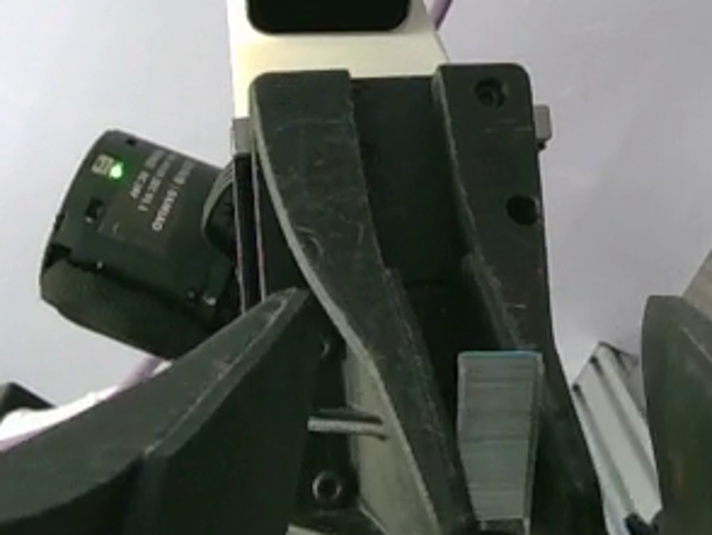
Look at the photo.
The spot at pixel [541, 71] or the spot at pixel [427, 502], which one's closer? Format: JSON
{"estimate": "spot at pixel [427, 502]"}
The spot at pixel [340, 463] or the spot at pixel [667, 262], which one's closer? Format: JSON
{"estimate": "spot at pixel [340, 463]"}
The spot at pixel [199, 524] or the spot at pixel [468, 250], which one's closer? Format: JSON
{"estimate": "spot at pixel [199, 524]"}
distance the spot at pixel [468, 250] and the spot at pixel [199, 524]
[m] Format: JSON
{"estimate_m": 0.108}
How far from the camera would you say the spot at pixel [209, 56] is in m? Format: JSON
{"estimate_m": 0.697}
